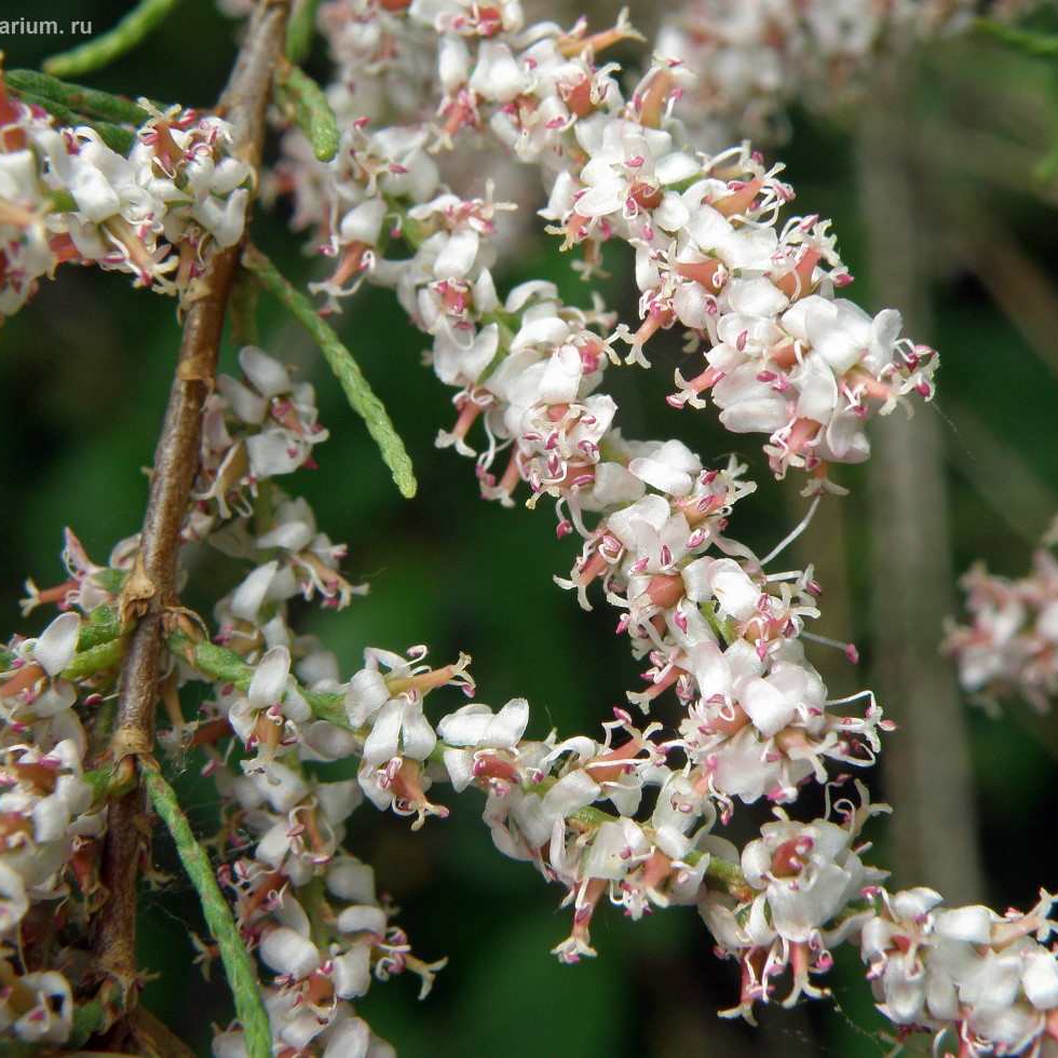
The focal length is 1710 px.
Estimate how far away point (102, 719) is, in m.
0.09
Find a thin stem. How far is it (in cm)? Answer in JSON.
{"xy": [336, 714], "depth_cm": 8.8}
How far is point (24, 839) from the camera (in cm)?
7.9
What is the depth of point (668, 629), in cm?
8.8
